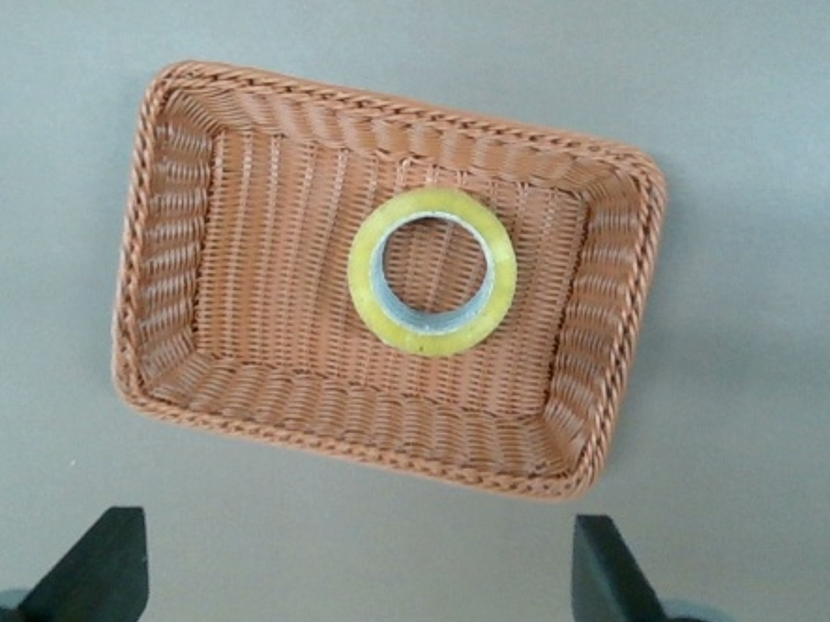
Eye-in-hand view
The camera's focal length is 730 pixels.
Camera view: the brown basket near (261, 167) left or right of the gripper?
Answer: I'm going with left.
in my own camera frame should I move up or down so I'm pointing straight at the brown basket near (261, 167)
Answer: Up, toward the brown basket near (261, 167).
